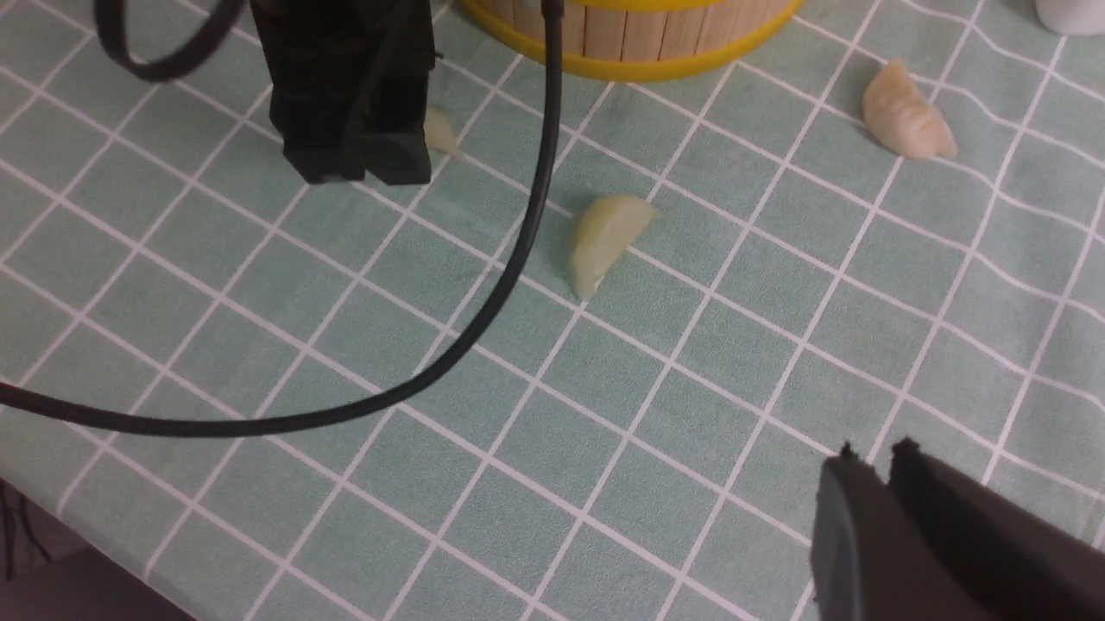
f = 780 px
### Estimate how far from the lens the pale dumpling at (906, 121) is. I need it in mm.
379 millimetres

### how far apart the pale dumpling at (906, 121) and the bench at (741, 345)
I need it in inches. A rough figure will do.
5 inches

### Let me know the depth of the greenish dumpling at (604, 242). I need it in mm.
357 millimetres

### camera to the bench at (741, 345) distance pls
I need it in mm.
362 millimetres

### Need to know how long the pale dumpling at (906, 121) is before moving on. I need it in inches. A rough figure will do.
2 inches

